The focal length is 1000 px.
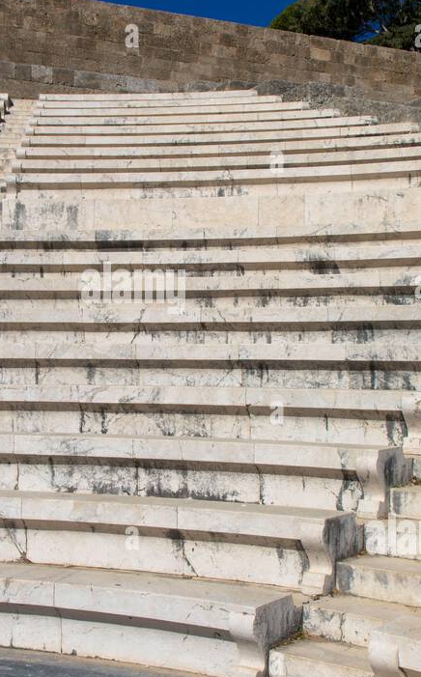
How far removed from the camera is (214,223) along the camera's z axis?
8.64 m

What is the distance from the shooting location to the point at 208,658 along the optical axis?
4.54 m

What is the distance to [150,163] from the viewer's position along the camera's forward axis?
419 inches

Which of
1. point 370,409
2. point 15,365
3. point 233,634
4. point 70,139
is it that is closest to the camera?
point 233,634

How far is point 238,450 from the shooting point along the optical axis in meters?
5.36

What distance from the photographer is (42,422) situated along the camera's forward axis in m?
6.20

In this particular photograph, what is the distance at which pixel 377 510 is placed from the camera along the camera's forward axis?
16.4 feet

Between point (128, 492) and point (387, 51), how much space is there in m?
15.1

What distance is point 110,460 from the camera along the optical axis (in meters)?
5.68

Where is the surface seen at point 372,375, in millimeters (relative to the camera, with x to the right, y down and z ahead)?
(933, 212, 5907)

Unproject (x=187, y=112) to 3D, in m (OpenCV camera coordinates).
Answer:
(-0.31, -3.10, 13.77)

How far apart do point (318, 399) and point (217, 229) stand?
277 cm

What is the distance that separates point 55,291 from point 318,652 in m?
3.82

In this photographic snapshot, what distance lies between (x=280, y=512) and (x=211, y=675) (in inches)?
34.1

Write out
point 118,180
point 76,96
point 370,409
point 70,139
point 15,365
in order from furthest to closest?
point 76,96, point 70,139, point 118,180, point 15,365, point 370,409

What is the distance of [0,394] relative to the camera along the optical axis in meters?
6.26

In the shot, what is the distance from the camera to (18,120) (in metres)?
13.5

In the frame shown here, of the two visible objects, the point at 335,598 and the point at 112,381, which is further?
the point at 112,381

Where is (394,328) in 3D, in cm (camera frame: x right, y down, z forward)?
(112, -6, 624)

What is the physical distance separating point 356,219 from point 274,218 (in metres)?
0.72

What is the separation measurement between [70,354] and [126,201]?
2.74 meters

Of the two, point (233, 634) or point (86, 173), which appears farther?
point (86, 173)
